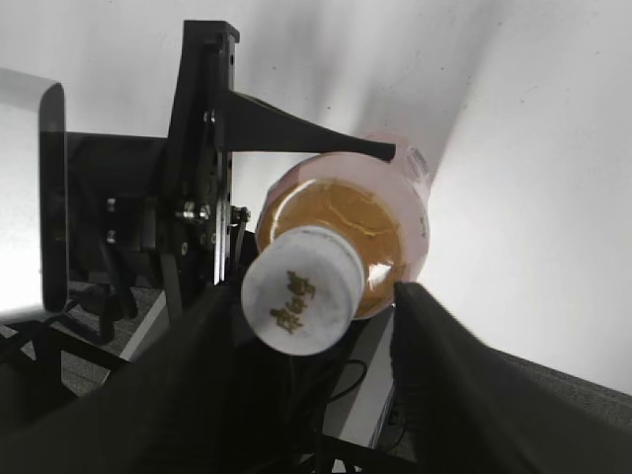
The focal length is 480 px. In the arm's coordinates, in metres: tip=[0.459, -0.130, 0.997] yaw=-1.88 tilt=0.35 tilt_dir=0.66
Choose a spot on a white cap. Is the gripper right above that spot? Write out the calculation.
White cap: pixel (301, 288)
Where the gripper would land: (313, 320)
Offset right in the image ~ -0.003 m
Offset up in the image ~ 0.009 m
Image right, in the arm's axes = (cos(yaw), sin(yaw)) = (cos(-1.88), sin(-1.88)) = (-0.304, -0.953)
Image up, in the arm's axes = (-sin(yaw), cos(yaw)) = (0.953, -0.304)
Move = offset right * image right + offset up * image up = -0.003 * (-0.304, -0.953) + 0.009 * (0.953, -0.304) = (0.009, 0.000) m
New position = tip + move = (0.459, -0.130) + (0.009, 0.000) = (0.468, -0.130) m
Length of the move = sqrt(0.009**2 + 0.000**2) = 0.009 m
Lined up (within 0.02 m)? 0.009 < 0.02, so yes
